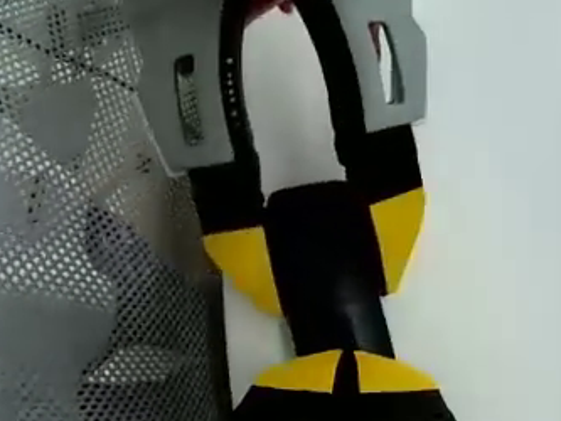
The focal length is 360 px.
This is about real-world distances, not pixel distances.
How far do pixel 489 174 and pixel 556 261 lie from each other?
5.9cm

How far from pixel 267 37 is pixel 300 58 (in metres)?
0.028

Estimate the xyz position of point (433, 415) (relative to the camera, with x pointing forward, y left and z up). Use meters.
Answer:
(0.065, -0.032, -0.047)

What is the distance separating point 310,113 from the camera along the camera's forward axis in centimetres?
17.9

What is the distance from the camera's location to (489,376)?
12.7cm

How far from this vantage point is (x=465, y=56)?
0.597ft

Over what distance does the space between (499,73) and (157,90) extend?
0.193 meters

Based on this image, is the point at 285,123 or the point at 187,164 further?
the point at 285,123

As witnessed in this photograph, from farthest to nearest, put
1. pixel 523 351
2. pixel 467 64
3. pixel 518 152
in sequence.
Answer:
pixel 467 64
pixel 518 152
pixel 523 351

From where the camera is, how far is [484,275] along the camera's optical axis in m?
0.142

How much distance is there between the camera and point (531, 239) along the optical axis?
0.143 metres

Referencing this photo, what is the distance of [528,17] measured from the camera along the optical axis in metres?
0.190

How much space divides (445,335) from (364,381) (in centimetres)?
7.1

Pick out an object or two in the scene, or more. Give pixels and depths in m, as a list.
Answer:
- remote (339, 314): 0.124 m

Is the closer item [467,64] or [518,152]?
[518,152]

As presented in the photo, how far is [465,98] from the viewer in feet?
0.565

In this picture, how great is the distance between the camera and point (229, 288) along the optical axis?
0.154 m

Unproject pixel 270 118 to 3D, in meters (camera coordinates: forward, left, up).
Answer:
(0.180, 0.006, 0.047)
